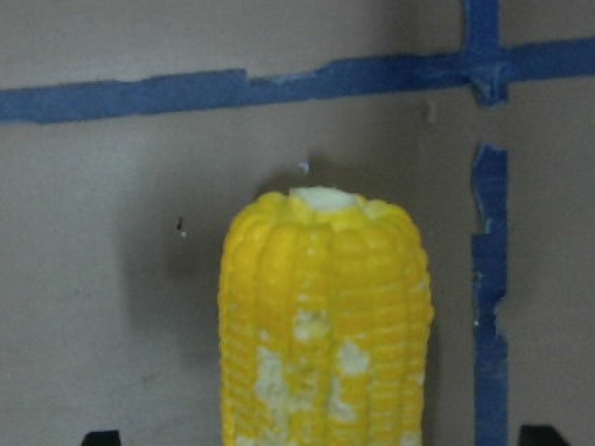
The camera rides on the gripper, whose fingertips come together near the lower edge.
To aim at the corn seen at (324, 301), where should the TCP go, across and up or down (centimetres)? Round it. Move 0 cm to the right and 4 cm up to align with the corn.
